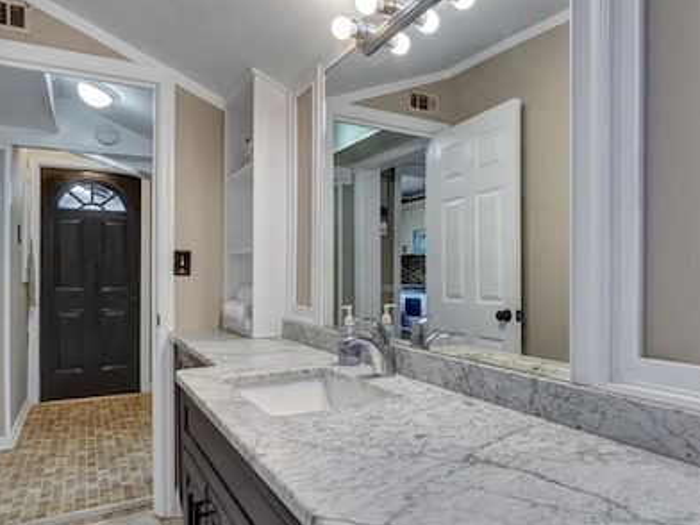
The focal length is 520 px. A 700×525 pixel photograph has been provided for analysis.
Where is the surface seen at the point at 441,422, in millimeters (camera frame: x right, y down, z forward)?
(185, 318, 1009)

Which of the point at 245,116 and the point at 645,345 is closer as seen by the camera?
the point at 645,345

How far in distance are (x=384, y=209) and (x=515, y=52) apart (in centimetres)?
67

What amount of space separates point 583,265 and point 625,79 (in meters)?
0.33

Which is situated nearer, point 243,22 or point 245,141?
point 243,22

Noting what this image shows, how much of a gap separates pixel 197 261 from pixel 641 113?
232 cm

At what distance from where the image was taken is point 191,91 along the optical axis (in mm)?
2745

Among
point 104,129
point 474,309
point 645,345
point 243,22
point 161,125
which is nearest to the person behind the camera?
point 645,345

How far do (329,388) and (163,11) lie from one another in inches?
66.3

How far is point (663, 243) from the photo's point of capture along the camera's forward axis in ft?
2.68

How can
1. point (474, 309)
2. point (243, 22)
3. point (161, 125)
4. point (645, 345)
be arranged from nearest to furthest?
point (645, 345), point (474, 309), point (243, 22), point (161, 125)

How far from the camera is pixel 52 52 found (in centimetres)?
241

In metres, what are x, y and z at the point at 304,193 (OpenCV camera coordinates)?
(-0.19, -0.30, 2.32)

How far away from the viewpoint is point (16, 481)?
9.55 feet

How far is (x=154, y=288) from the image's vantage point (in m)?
2.64

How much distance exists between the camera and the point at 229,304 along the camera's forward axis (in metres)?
2.72

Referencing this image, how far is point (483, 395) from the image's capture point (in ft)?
3.80

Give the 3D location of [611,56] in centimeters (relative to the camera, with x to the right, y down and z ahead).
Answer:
(46, -36, 88)

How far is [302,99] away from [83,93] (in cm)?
187

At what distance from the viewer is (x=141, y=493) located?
273cm

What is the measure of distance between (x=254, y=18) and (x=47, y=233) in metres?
3.46

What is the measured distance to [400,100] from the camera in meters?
1.67

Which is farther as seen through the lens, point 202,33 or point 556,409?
point 202,33
